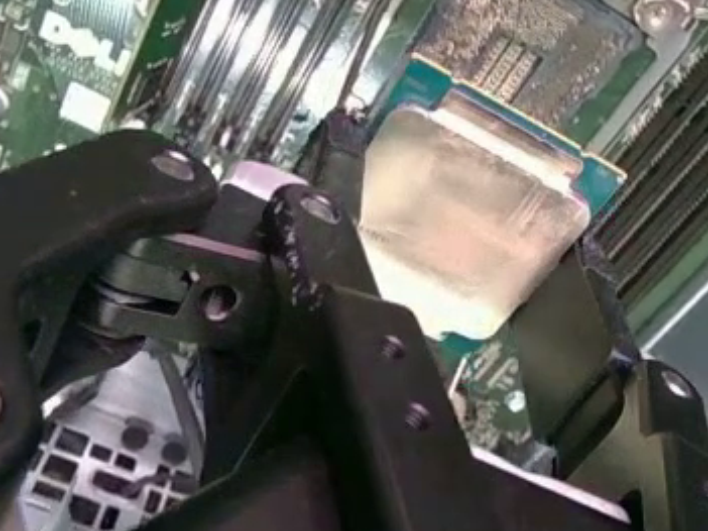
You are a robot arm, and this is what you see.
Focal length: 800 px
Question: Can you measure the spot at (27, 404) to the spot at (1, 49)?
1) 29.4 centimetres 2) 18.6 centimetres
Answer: 2)

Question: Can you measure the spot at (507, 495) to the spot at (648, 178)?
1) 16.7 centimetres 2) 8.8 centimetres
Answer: 1)

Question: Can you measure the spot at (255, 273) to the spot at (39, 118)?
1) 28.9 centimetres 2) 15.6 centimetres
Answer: 2)

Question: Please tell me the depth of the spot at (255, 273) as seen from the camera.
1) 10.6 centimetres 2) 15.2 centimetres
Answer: 1)

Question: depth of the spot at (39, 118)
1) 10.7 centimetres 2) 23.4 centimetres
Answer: 2)

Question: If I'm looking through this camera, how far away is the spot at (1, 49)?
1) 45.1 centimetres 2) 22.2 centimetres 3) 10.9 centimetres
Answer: 2)

